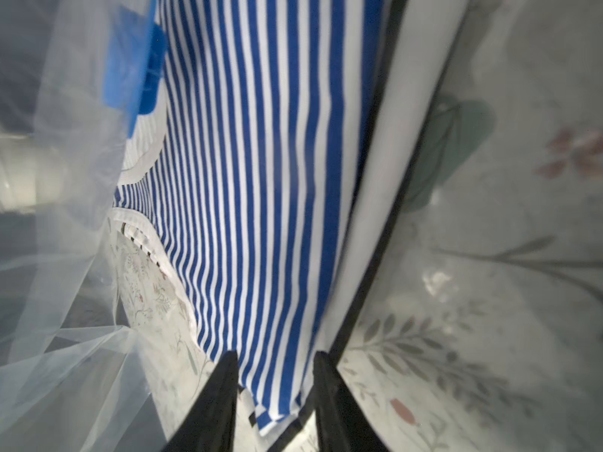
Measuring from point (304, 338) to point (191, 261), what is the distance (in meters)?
0.096

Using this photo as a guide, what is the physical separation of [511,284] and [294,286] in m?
0.069

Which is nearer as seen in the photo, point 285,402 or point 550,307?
point 550,307

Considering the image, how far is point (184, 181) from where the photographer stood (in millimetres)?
151

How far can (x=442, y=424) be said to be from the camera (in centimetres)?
9.1

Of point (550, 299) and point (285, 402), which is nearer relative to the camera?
point (550, 299)

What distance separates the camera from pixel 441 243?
0.078 m

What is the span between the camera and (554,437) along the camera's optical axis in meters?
0.073

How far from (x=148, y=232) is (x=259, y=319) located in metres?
0.148

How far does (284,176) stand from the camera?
98 mm

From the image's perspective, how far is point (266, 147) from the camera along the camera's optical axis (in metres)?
0.099

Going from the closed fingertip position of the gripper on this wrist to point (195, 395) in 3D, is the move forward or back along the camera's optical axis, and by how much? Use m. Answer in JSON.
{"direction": "forward", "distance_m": 0.171}

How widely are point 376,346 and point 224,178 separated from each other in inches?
3.77

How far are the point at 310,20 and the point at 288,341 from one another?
0.375ft

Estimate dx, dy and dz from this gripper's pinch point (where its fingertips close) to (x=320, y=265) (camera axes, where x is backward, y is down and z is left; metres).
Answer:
(-0.002, -0.035, -0.015)

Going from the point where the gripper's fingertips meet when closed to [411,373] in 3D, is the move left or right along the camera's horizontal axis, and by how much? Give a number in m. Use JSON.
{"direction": "right", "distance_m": 0.047}

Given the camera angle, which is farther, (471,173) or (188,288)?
(188,288)

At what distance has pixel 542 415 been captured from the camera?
7.3cm

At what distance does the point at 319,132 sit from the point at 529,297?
6.9 centimetres

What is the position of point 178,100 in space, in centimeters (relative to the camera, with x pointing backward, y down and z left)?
(-13.0, -6.3, 6.7)

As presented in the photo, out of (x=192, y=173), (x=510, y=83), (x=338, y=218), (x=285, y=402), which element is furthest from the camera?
(x=192, y=173)

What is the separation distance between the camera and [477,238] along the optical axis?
72 millimetres

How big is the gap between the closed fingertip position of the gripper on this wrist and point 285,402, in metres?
0.034

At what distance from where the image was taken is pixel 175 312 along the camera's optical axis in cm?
25.0

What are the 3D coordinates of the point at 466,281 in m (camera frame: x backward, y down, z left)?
(-0.076, 0.014, -0.046)

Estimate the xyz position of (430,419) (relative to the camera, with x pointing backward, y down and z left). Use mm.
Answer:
(-94, 62, -44)

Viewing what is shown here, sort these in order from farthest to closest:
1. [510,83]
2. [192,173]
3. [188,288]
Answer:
[188,288], [192,173], [510,83]
